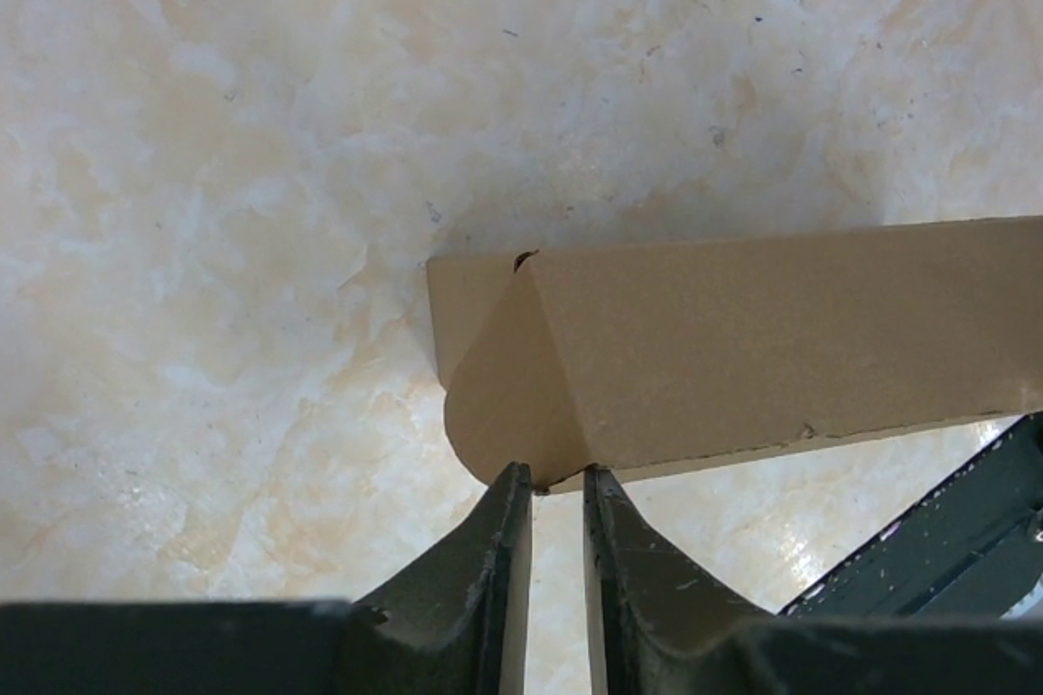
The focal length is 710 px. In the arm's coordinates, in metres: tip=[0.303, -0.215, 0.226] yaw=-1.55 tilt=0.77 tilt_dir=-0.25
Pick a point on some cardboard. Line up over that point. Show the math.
Cardboard: at (659, 358)
Where the gripper would land: (554, 480)
Gap right in the picture ~ 0.024 m
Gap up in the picture ~ 0.026 m
Picture right, in the arm's axes = (cos(yaw), sin(yaw)) = (cos(-1.55), sin(-1.55)) = (0.021, -1.000)
Picture up, in the arm's axes = (-sin(yaw), cos(yaw)) = (1.000, 0.021)
Move = gap right * picture right + gap up * picture up = 0.024 * (0.021, -1.000) + 0.026 * (1.000, 0.021) = (0.027, -0.023) m
Target = tip + move = (0.303, -0.215) + (0.027, -0.023) = (0.330, -0.238) m
Distance to move = sqrt(0.027**2 + (-0.023)**2) = 0.035 m
Already lined up (within 0.02 m)? 0.035 >= 0.02, so no
